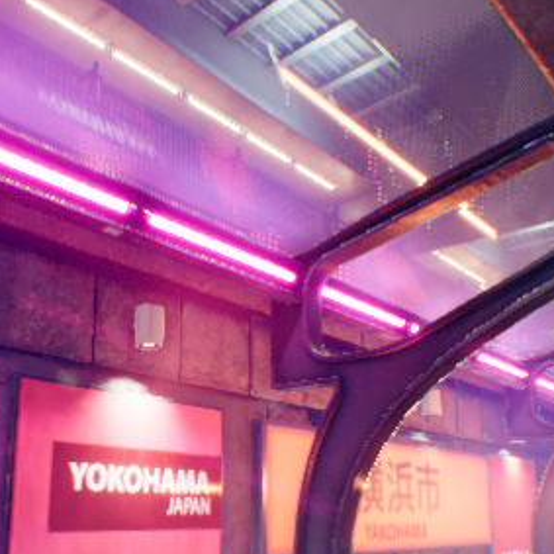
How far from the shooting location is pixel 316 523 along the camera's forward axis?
6296mm

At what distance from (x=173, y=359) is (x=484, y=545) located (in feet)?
26.4

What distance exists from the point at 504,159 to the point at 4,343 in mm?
4655

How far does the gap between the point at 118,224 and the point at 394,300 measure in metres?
6.96

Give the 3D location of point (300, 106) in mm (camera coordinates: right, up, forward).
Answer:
(473, 4724, 19732)

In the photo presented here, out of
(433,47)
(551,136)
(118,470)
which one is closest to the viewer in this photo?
(118,470)

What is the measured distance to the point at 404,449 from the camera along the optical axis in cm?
999

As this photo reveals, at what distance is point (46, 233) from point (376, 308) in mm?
4615

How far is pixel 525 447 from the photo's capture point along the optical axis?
15.0 meters

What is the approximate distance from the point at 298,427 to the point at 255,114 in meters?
12.1

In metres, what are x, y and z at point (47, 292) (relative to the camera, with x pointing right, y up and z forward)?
(-2.14, -0.14, 5.63)

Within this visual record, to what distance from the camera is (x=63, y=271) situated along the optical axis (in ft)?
19.2

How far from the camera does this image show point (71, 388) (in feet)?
17.9

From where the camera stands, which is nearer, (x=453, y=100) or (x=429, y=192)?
(x=429, y=192)

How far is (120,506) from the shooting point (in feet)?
18.3

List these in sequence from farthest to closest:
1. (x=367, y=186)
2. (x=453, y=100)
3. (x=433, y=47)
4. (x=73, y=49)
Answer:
(x=367, y=186) > (x=453, y=100) > (x=433, y=47) > (x=73, y=49)

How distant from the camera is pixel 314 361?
6879 millimetres

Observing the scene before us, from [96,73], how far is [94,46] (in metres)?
8.67

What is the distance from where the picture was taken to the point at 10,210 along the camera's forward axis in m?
5.34

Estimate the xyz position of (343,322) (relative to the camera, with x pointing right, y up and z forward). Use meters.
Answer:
(0.76, -0.60, 8.00)

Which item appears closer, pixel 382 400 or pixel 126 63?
pixel 382 400

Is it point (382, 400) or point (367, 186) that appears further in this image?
point (367, 186)

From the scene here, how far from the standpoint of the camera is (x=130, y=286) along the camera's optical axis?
6484 millimetres
